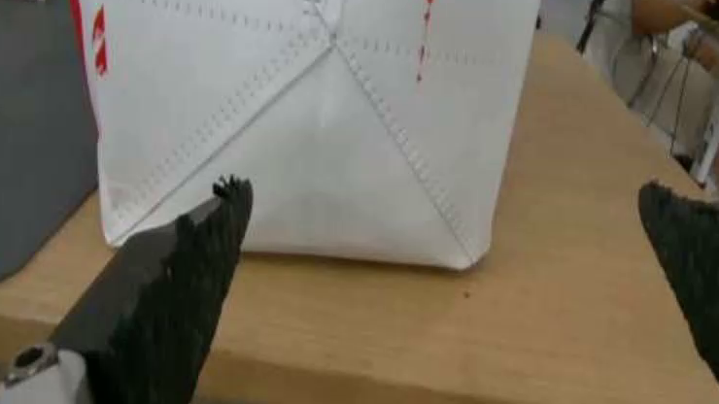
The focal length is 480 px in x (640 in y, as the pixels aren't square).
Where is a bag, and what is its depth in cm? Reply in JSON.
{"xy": [330, 43], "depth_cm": 21.3}
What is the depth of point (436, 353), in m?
0.234
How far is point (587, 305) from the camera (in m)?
0.287
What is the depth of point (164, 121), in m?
0.219
